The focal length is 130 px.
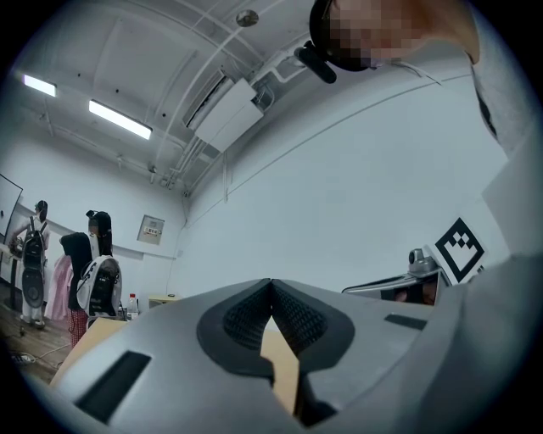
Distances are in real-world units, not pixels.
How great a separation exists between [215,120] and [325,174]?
1497 millimetres

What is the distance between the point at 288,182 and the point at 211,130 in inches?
52.90

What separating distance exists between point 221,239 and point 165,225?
6.195 feet

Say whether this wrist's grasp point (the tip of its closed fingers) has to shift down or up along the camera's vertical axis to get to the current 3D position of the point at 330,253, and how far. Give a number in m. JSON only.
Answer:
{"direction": "down", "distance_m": 0.150}

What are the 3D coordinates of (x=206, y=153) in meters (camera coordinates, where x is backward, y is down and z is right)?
(-2.083, -1.190, -1.181)

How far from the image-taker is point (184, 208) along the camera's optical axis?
2715mm

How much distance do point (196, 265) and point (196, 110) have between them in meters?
2.104

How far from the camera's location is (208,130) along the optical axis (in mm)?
1422

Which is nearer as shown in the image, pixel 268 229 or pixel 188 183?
pixel 268 229

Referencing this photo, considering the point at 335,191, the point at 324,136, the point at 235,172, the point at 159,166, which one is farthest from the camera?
the point at 159,166

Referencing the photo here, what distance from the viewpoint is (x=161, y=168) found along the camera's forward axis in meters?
2.107

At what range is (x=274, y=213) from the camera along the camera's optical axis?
1006 mm

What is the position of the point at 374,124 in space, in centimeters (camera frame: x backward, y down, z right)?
(-64.1, -66.5, 74.3)

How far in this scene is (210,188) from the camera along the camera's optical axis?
212.4 centimetres

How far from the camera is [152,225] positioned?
205.0 centimetres

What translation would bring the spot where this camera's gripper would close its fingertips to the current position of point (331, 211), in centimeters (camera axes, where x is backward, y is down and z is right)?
(-61.0, -8.7, 35.4)

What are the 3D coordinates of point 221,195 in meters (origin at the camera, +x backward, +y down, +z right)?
(-1.739, -0.310, -0.702)

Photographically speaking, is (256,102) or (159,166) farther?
(159,166)

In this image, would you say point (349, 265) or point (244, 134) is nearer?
point (349, 265)

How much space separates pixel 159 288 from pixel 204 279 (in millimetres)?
1429

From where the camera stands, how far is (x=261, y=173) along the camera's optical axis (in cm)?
127.6

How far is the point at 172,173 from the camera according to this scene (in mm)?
2213

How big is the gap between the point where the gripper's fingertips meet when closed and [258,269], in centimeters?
91.1

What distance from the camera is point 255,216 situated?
1138mm

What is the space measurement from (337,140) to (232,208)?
1.234 m

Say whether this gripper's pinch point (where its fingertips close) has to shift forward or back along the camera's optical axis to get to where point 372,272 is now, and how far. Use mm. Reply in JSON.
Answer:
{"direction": "forward", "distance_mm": 381}

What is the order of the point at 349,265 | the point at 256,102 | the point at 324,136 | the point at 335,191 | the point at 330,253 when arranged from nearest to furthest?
1. the point at 349,265
2. the point at 330,253
3. the point at 335,191
4. the point at 324,136
5. the point at 256,102
